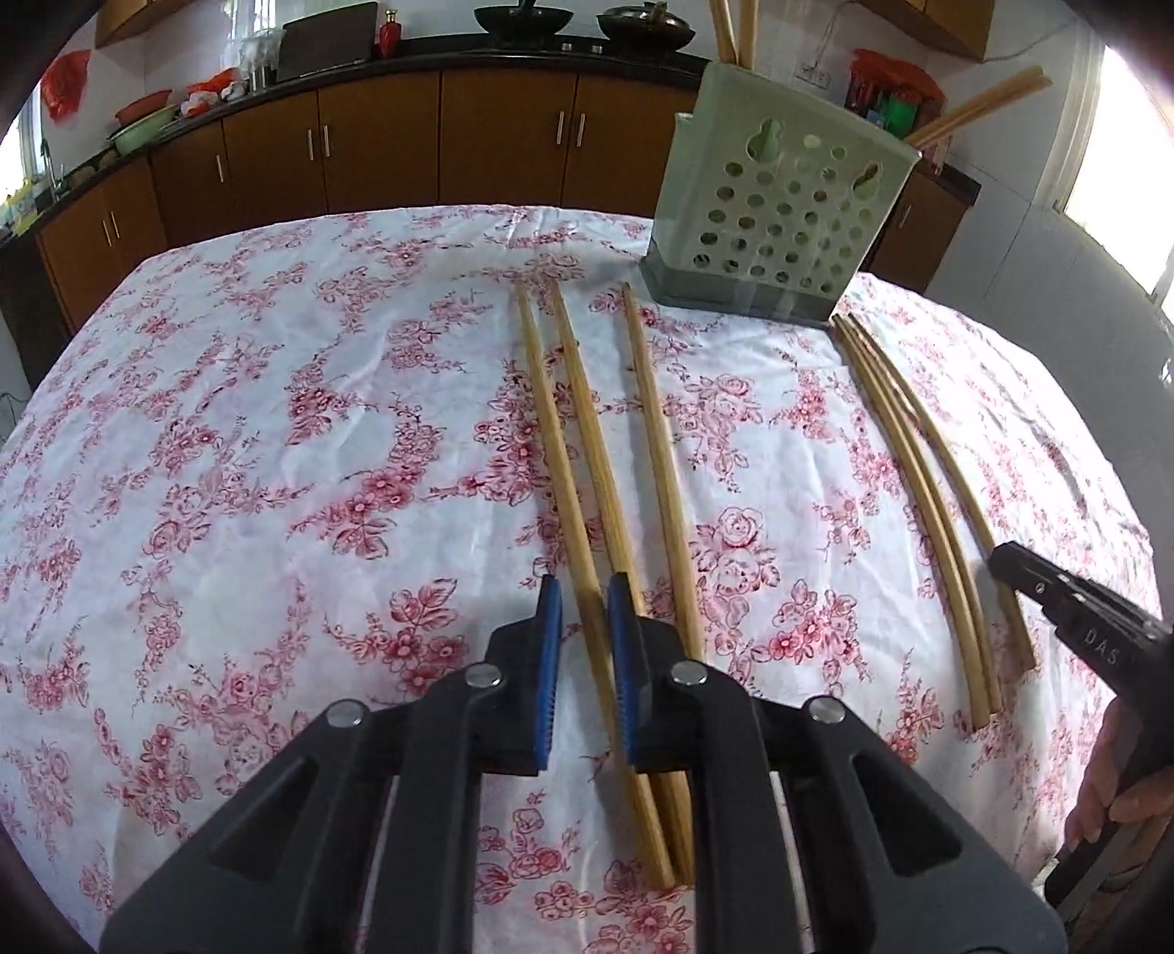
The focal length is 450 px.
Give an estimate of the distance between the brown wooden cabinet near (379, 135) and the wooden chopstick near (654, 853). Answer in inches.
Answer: Approximately 59.0 inches.
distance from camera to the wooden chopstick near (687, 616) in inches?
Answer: Approximately 5.1 inches.
